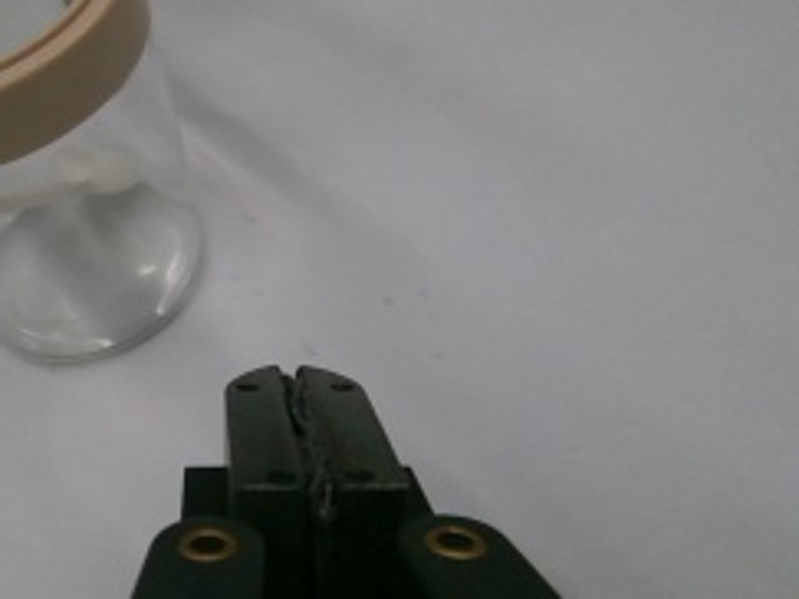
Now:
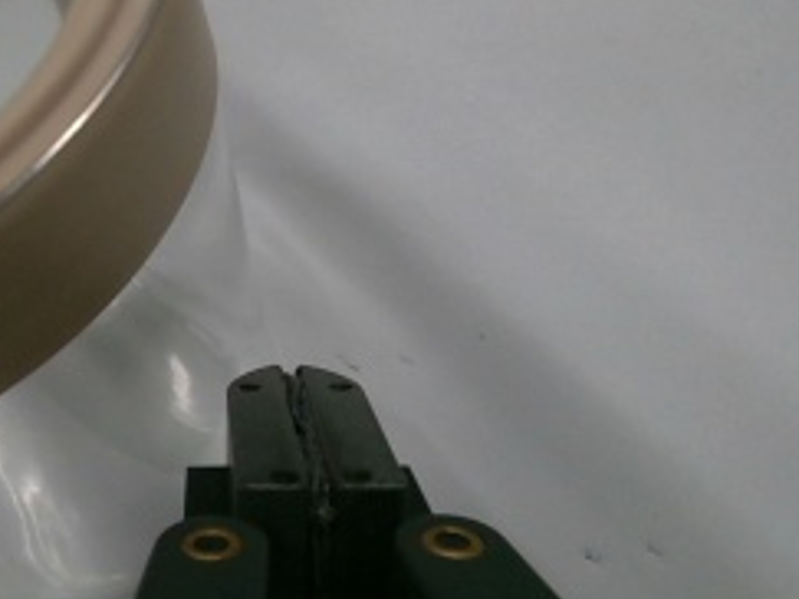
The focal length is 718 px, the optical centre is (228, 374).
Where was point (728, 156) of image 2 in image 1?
[475, 84]
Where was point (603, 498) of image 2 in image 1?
[393, 269]
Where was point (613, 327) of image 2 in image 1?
[402, 181]
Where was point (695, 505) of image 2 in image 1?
[443, 267]
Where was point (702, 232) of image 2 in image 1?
[457, 127]
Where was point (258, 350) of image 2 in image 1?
[190, 213]
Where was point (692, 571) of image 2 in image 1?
[439, 298]
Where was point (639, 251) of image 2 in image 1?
[420, 140]
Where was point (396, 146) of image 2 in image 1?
[275, 92]
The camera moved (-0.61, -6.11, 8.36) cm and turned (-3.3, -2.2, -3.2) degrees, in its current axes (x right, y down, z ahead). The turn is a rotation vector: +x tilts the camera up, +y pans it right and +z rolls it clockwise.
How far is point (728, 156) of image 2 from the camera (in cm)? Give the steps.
Match in image 1: (475, 84)
Lens distortion: small
Corrected for the turn = (475, 84) rotated by (3.3, 2.2, 3.2) degrees = (531, 46)
Shift in x = 531 − 728 = -197 px
Pixels from centre = 531 − 228 = 303 px
Depth = (focal length × move right − pixels from centre × move ahead) / shift = (718 × (-0.61) − 303 × 8.36) / (-197) = (-437.98 − 2533.08) / (-197) = -2971.06 / (-197) = 15.1 cm
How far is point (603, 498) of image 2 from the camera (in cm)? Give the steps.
Match in image 1: (393, 269)
Lens distortion: small
Corrected for the turn = (393, 269) rotated by (3.3, 2.2, 3.2) degrees = (431, 236)
Shift in y = 236 − 498 = -262 px
Pixels from centre = 236 − 374 = -138 px
Depth = (focal length × move down − pixels from centre × move ahead) / shift = (718 × (-6.11) − (-138) × 8.36) / (-262) = (-4386.98 − (-1153.68)) / (-262) = -3233.3 / (-262) = 12.3 cm
